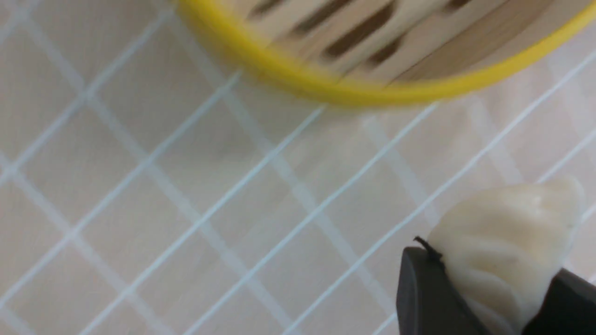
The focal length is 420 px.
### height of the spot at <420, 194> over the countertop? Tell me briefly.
It's 0.0 centimeters up.

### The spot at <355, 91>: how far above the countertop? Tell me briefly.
It's 6.1 centimeters up.

